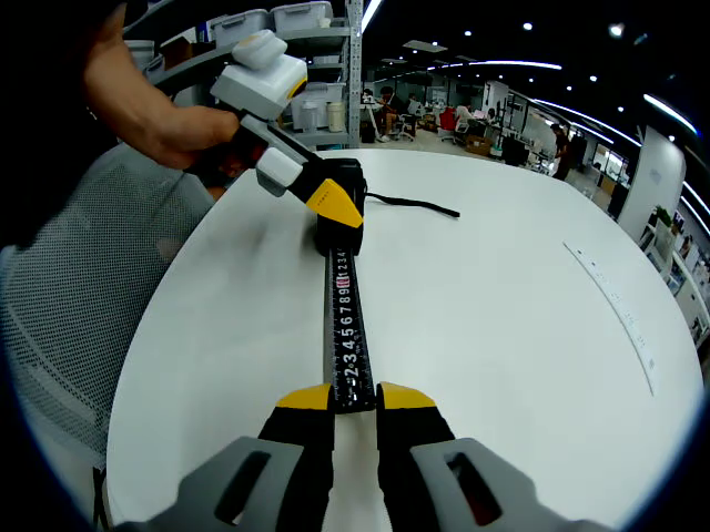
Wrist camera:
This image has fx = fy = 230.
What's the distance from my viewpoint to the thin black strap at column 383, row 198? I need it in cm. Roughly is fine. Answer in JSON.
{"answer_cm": 32}
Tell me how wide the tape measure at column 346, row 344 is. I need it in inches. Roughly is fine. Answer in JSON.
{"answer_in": 1}
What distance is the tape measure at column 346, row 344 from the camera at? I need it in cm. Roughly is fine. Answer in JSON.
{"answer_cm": 14}
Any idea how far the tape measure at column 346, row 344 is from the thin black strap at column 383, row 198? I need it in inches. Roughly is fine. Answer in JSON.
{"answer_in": 9}
